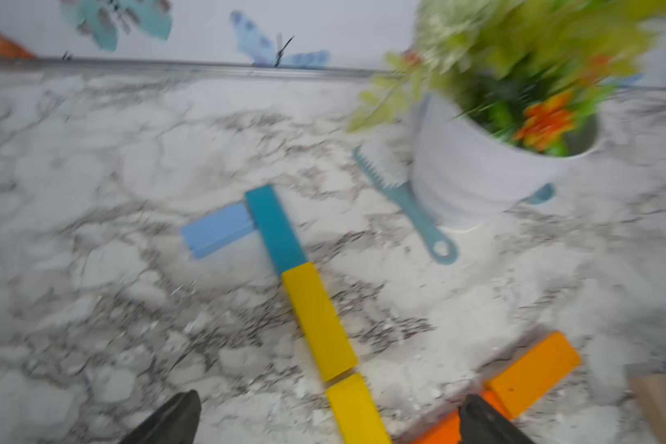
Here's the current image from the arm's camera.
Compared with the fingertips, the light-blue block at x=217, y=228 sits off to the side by 9.8 cm left.
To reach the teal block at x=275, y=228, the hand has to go left.
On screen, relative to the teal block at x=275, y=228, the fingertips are lower.
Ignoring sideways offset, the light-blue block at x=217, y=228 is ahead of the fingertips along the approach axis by 16.8 cm.
